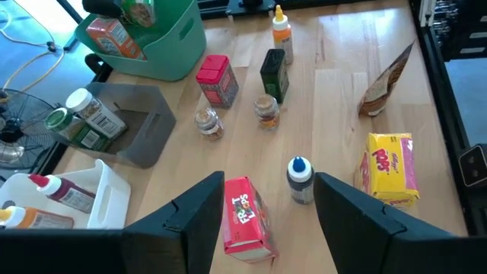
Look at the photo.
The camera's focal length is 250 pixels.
Query: In this camera frame, is the brown packet near (388,76) above or below where the gripper is pointing, i.e. should it move up or down?
A. down B. up
Result: B
Query: Give the distance from the end effector fingertips to the blue-capped bottle near (299,179).
A. 130 millimetres B. 90 millimetres C. 188 millimetres
Result: C
Query: Lining up with the red box near (247,221) — what's the left/right and up/down move for the gripper?
A. 9 millimetres to the left, then 104 millimetres up B. 9 millimetres to the left, then 104 millimetres down
Result: B
Query: So how far away from us is the red box near (247,221) in this picture?
A. 504 millimetres B. 243 millimetres C. 118 millimetres D. 1044 millimetres
Result: B
Query: My fingers vs the brown packet near (388,76): how far apart, left to right?
A. 187 millimetres to the left B. 187 millimetres to the right
Result: B
Query: find the forward offset of the brown packet near (388,76) from the fingertips along the gripper's axis
A. 848 millimetres B. 252 millimetres C. 462 millimetres
Result: B
